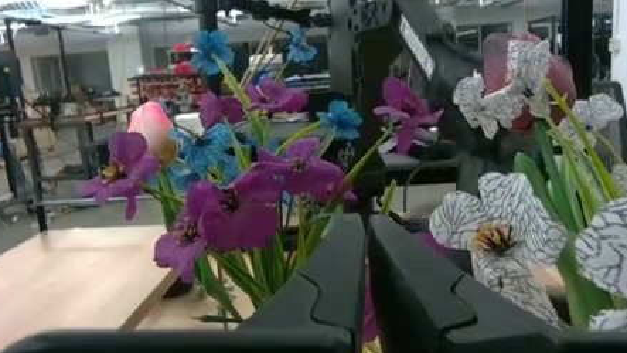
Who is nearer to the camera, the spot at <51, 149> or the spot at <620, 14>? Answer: spot at <620, 14>
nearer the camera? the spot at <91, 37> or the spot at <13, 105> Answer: spot at <13, 105>
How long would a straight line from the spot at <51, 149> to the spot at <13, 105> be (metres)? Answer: 0.44
